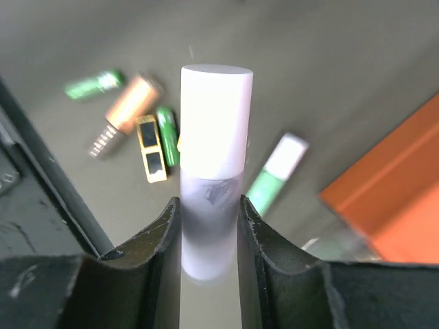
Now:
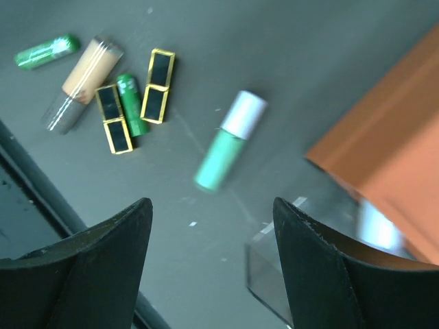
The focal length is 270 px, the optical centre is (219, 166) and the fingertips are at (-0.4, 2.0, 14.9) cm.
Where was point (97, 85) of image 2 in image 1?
[140, 118]
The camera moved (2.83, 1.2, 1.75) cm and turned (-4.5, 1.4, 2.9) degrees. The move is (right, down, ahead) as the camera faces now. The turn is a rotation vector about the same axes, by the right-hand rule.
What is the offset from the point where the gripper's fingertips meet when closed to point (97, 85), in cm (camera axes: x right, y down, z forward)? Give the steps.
In image 1: (140, 118)
Lens distortion: small
Without the rotation = (140, 118) rotated by (4.5, -1.4, -2.9) degrees = (128, 100)
Shift in x = 128 - 97 = 31 px
Pixels from centre = 128 - 219 = -91 px
Depth = (focal length * move right - pixels from centre * move ahead) / shift = (270 * 2.83 - (-91) * 1.75) / 31 = (764.1 - (-159.25)) / 31 = 923.35 / 31 = 29.8 cm
Right of the camera ~ -13.6 cm
Down from the camera ~ -9.1 cm
Offset = (right, down, depth) - fingertips = (-13.6, -9.1, 29.8) - (-0.4, 2.0, 14.9) = (-13.2, -11.1, 14.9) cm
Is that point where the fingertips would close? no
